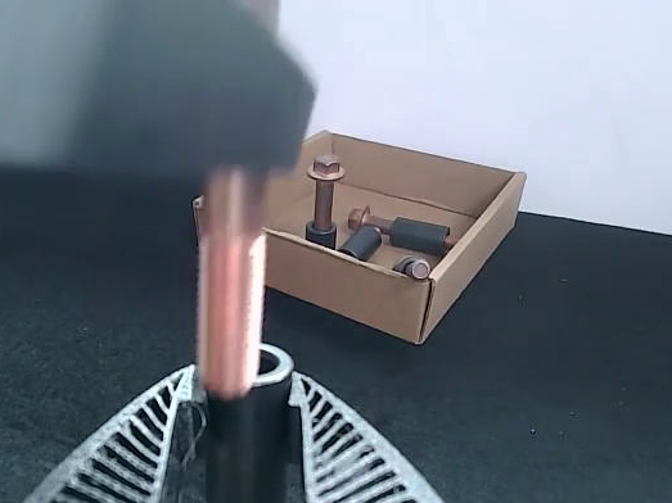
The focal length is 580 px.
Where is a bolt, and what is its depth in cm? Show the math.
Location: (325, 170)
Opposite edges: (326, 154), (326, 230)
Span in the image = 230 - 154 = 76 px
Actual span ~ 4.3 cm
Distance = focal length * actual span / span in the image = 580 * 4.3 / 76 = 32.8 cm
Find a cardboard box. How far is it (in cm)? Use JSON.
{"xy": [468, 198], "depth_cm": 40.5}
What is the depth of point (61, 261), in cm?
38.3
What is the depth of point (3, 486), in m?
0.232
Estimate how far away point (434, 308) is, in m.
0.294
